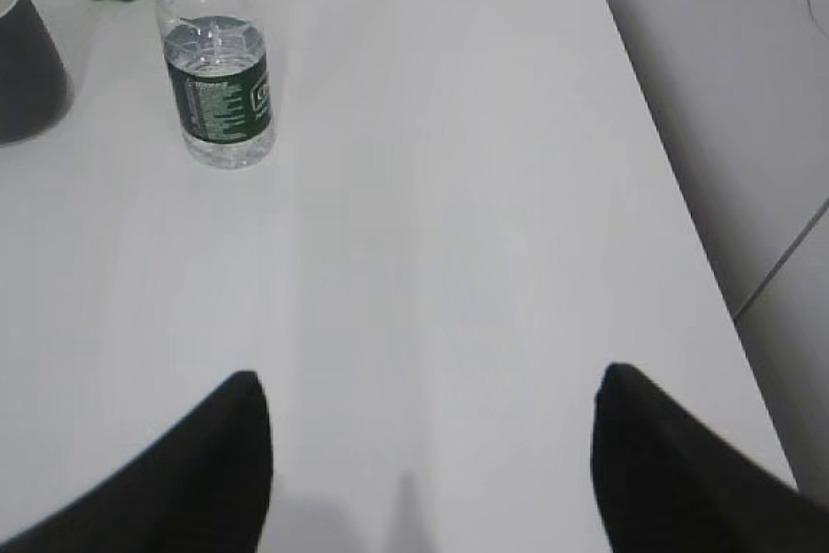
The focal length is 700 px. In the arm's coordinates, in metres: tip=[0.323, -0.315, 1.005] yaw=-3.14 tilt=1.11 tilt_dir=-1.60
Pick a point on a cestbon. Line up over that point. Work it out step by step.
Cestbon: pixel (219, 81)
Going straight down, the gripper lands: below the picture
Gap right in the picture ~ -0.114 m
Gap up in the picture ~ 0.296 m
Picture right, in the arm's axes = (cos(yaw), sin(yaw)) = (cos(-3.14), sin(-3.14)) = (-1.000, -0.002)
Picture up, in the arm's axes = (-sin(yaw), cos(yaw)) = (0.002, -1.000)
Move = gap right * picture right + gap up * picture up = -0.114 * (-1.000, -0.002) + 0.296 * (0.002, -1.000) = (0.115, -0.296) m
Target = tip + move = (0.323, -0.315) + (0.115, -0.296) = (0.438, -0.611) m
Length of the move = sqrt(0.115**2 + (-0.296)**2) = 0.318 m
Already lined up (within 0.02 m)? 0.318 >= 0.02, so no
